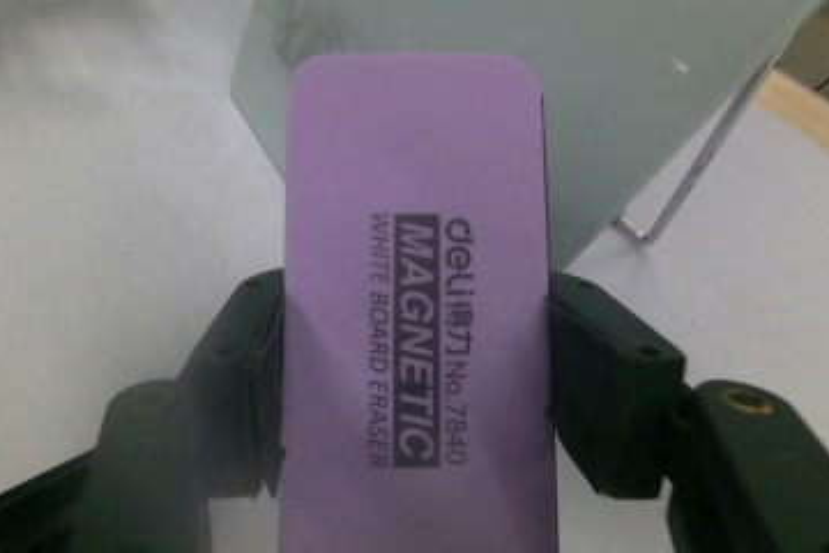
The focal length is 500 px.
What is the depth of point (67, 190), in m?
0.240
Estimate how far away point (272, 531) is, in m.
0.163
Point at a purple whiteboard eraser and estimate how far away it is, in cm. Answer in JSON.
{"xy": [417, 475], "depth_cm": 8.3}
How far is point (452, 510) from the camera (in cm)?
8.3
